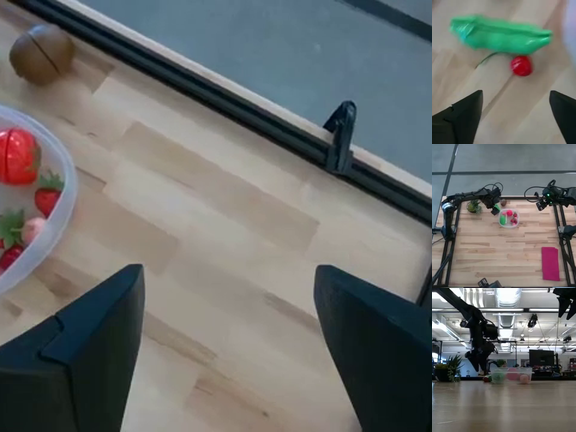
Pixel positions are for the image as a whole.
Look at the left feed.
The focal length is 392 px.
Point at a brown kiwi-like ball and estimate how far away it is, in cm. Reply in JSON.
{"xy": [41, 54], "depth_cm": 38.5}
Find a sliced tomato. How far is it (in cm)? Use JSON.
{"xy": [12, 155], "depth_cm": 34.5}
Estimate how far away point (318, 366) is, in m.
0.359
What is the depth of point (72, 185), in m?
0.359
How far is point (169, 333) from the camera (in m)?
0.362
